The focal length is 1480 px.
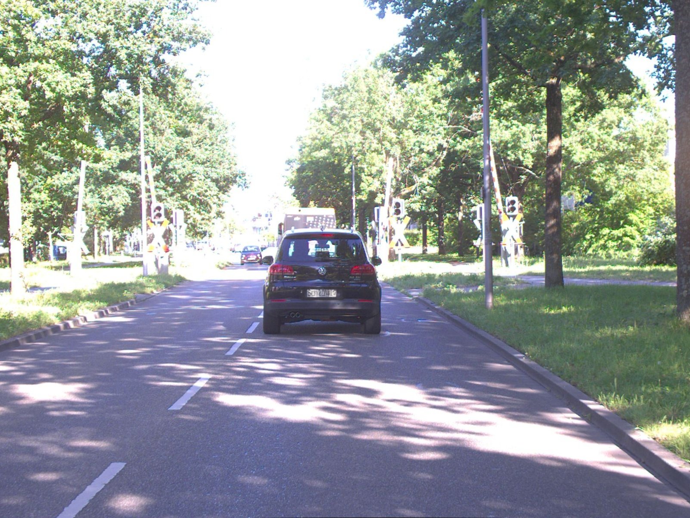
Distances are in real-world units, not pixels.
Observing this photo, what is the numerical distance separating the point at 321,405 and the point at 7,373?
5.79 metres

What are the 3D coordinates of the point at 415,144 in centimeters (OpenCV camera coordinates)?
(350, -560, 7306)

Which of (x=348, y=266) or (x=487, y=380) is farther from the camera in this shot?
(x=348, y=266)

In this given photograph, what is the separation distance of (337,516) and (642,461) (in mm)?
2958

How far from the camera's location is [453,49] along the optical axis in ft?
95.3

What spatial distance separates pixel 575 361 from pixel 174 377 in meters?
4.38

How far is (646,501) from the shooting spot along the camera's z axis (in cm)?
857

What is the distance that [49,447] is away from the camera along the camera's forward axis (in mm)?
11000

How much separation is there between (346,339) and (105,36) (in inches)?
604

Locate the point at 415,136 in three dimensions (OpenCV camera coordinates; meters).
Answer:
(3.50, -6.00, 72.72)

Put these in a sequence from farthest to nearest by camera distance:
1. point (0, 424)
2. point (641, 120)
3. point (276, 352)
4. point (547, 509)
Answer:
point (641, 120), point (276, 352), point (0, 424), point (547, 509)

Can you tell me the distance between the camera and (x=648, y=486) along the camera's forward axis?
9096 mm

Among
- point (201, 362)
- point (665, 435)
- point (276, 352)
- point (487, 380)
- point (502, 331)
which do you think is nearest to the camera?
point (665, 435)

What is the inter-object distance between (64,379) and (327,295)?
629 cm

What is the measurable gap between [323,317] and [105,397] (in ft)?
26.6

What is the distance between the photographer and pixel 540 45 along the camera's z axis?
29107mm

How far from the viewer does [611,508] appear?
8.36 m

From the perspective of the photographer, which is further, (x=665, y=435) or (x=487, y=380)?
(x=487, y=380)

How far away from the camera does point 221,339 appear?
72.5 feet

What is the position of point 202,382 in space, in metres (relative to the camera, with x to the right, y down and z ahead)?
(-1.49, 1.28, 15.54)

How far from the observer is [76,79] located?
34027mm

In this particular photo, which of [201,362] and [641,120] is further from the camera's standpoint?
[641,120]

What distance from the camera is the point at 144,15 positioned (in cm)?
3540
